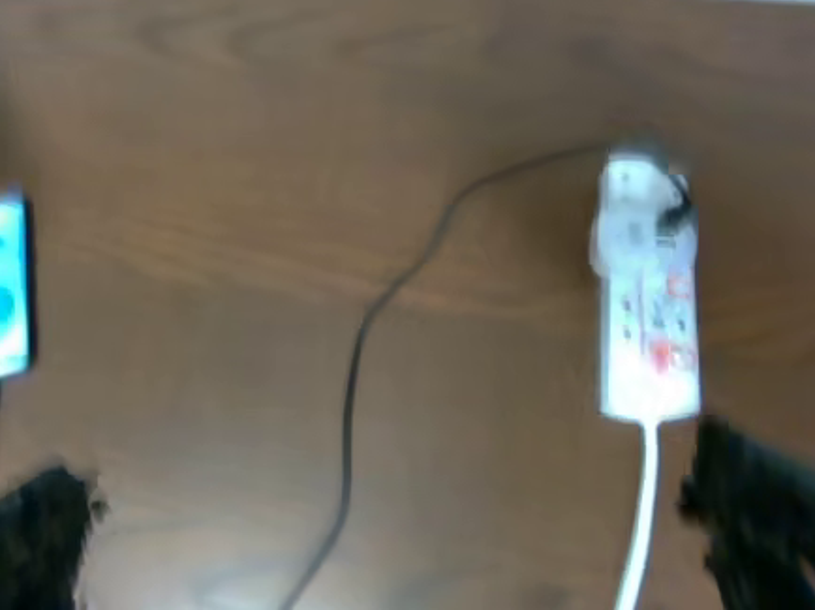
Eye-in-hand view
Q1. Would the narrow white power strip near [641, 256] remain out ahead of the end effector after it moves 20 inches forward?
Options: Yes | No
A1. No

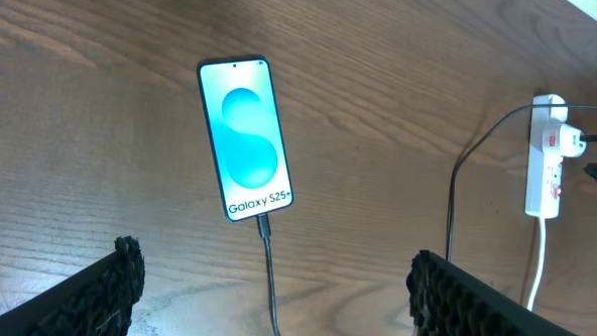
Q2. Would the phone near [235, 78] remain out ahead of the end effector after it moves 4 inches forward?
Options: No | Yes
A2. Yes

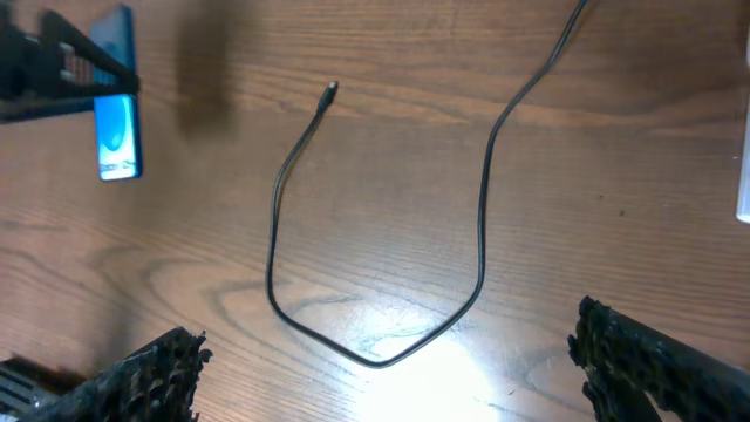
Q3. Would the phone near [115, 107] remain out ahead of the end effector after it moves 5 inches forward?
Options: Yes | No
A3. Yes

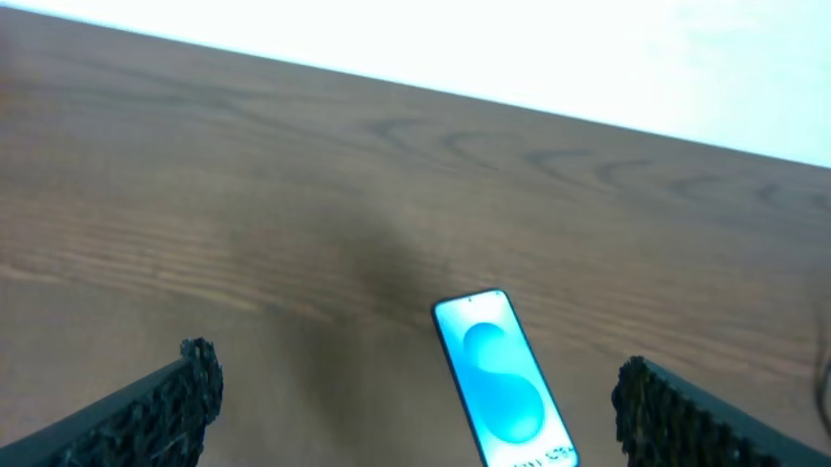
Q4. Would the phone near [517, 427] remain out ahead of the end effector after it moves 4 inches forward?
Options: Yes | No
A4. Yes

